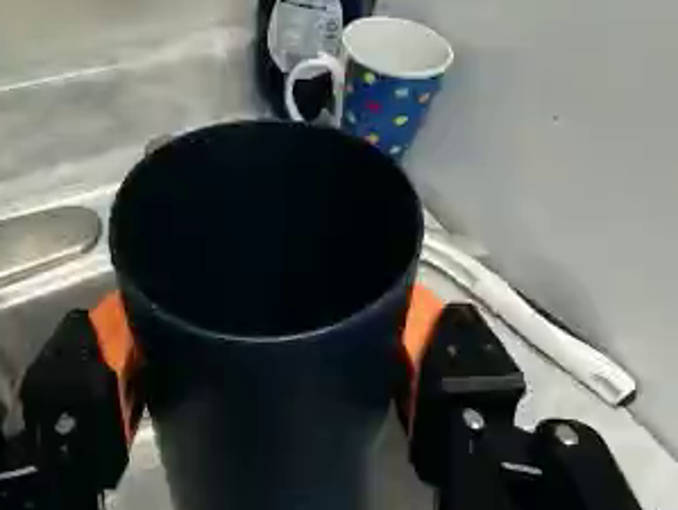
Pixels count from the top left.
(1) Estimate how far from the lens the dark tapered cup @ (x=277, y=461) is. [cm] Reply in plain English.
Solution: Roughly 13.6 cm from the viewpoint.
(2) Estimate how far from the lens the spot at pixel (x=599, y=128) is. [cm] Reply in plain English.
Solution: Roughly 36.7 cm from the viewpoint.
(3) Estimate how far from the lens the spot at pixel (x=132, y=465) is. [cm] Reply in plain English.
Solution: Roughly 51.4 cm from the viewpoint.
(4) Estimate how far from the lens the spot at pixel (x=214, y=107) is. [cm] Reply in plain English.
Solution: Roughly 50.8 cm from the viewpoint.
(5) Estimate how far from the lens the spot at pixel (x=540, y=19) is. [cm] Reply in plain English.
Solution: Roughly 36.8 cm from the viewpoint.
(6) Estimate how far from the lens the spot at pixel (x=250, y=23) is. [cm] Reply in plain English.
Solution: Roughly 48.3 cm from the viewpoint.
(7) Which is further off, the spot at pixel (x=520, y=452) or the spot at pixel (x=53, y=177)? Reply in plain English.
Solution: the spot at pixel (x=53, y=177)
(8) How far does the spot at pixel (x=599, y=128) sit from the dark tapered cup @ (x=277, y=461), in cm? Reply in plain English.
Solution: About 32.2 cm, straight-line.
